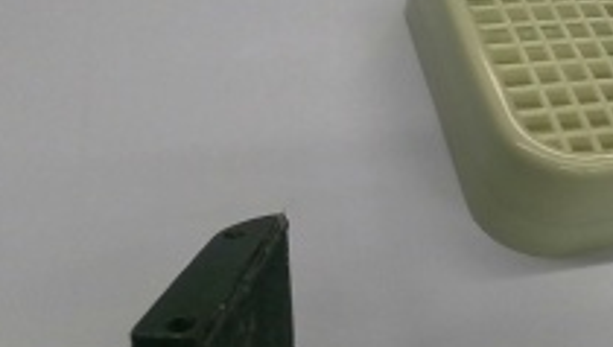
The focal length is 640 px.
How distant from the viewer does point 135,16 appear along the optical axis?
22.9cm

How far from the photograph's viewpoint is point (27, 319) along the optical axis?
0.155 meters

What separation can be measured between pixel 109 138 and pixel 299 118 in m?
0.054

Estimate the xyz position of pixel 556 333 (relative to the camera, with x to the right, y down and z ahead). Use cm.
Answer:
(6.1, 3.9, 14.5)

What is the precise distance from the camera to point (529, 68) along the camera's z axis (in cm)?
18.3

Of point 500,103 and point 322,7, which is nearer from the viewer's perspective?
point 500,103

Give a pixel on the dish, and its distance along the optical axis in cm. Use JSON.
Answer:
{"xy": [596, 59], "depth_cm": 18.5}

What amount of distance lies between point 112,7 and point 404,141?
4.46 inches

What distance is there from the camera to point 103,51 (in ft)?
0.714

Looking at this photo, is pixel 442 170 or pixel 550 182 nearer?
pixel 550 182

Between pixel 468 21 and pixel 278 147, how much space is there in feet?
0.210

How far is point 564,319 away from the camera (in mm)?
147

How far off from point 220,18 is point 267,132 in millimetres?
56

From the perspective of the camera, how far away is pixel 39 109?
0.201 metres

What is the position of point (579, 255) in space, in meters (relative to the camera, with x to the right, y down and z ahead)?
(0.073, 0.022, 0.159)

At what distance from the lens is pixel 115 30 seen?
224mm

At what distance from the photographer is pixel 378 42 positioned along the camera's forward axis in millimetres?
219

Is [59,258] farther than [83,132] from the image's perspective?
No
